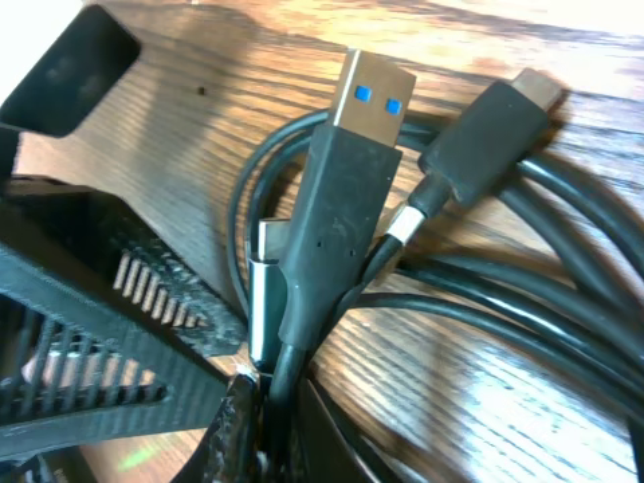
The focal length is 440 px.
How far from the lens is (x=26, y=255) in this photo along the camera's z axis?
0.094 metres

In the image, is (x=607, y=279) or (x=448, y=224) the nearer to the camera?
(x=607, y=279)

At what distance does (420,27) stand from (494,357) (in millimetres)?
77

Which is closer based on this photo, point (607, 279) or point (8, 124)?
point (607, 279)

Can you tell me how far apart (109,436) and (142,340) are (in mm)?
28

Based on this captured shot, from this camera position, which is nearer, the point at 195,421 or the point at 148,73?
the point at 195,421

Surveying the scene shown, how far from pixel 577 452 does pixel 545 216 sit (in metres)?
0.050

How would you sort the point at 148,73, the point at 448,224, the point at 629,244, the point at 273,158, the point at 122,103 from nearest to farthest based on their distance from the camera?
1. the point at 629,244
2. the point at 448,224
3. the point at 273,158
4. the point at 148,73
5. the point at 122,103

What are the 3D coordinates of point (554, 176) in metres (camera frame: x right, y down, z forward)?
(0.043, -0.012, 0.084)

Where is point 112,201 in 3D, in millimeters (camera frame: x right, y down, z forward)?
(-81, -15, 161)

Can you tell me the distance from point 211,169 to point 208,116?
2.0cm

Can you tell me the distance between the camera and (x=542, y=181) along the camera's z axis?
0.086 metres

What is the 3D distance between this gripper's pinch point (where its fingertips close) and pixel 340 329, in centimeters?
4.2

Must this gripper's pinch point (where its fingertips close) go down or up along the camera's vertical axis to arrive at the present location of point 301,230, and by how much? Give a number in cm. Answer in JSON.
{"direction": "up", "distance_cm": 3.7}

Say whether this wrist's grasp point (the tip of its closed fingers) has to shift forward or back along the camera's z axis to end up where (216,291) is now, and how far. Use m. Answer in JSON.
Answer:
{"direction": "forward", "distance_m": 0.070}

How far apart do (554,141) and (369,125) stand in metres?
0.037

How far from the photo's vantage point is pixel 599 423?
0.090m

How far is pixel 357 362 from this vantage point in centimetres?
13.1

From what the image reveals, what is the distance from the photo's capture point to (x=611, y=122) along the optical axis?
81 mm

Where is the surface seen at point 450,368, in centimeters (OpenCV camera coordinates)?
(3.1, 3.1, 11.1)

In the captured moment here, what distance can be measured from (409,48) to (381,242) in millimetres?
49

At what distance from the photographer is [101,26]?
116 mm

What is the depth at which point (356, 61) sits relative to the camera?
0.259 feet

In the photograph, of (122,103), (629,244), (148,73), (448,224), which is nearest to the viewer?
(629,244)

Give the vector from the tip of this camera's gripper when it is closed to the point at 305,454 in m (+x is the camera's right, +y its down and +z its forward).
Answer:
(0.006, -0.004, -0.033)

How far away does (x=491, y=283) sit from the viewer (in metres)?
0.096

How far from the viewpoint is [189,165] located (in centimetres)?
17.6
